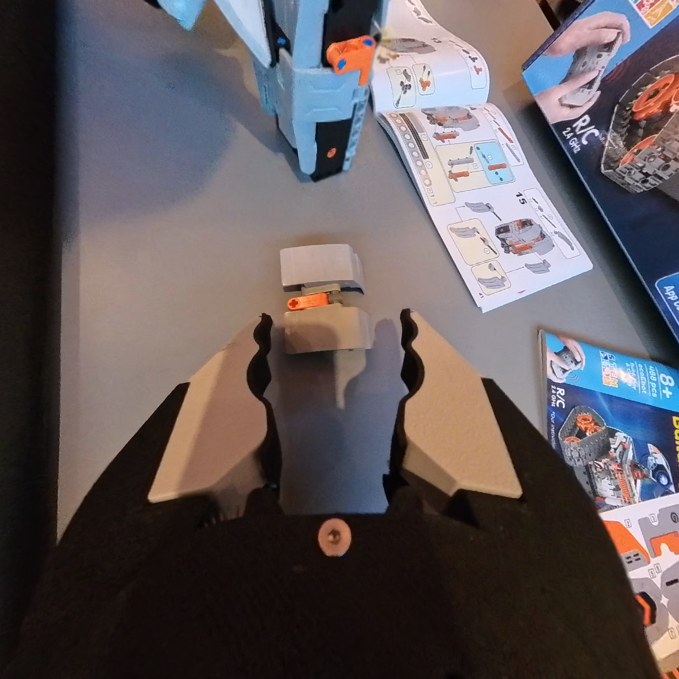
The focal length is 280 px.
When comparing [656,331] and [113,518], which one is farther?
[656,331]

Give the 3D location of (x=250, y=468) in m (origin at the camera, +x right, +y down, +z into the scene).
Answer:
(-0.021, 0.031, 0.068)

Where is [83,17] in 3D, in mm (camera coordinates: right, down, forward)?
(-183, -230, 203)

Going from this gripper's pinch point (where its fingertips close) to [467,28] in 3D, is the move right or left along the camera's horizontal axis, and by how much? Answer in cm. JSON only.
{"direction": "right", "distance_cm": 14.0}

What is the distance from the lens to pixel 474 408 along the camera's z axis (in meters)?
0.081

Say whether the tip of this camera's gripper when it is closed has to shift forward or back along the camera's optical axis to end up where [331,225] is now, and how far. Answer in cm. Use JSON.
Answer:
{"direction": "forward", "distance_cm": 4.4}

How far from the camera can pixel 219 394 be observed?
3.38 inches

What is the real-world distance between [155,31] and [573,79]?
331mm

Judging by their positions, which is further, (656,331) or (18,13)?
(656,331)

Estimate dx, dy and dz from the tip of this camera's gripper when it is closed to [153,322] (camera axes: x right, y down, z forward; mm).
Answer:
(-99, 4, 1)

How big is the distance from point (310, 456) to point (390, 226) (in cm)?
16.4

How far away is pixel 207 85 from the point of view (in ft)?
0.687

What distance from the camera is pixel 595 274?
0.780ft

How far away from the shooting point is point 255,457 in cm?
6.8

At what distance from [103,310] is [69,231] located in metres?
0.052

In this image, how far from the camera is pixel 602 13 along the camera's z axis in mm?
218

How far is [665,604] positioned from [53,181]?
42.9cm

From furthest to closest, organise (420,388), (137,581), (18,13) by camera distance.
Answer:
(18,13)
(420,388)
(137,581)

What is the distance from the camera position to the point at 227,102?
20.9 cm

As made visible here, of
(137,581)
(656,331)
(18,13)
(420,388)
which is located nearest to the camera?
(137,581)

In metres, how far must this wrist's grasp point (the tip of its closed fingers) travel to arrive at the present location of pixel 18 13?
0.266

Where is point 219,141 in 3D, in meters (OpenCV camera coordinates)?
(-0.083, -0.137, 0.197)

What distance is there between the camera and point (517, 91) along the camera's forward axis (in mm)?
294

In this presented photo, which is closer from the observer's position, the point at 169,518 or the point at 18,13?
the point at 169,518

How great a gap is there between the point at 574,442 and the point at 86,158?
13.89 inches

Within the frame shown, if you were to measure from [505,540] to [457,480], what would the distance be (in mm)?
13

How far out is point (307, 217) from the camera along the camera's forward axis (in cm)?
19.5
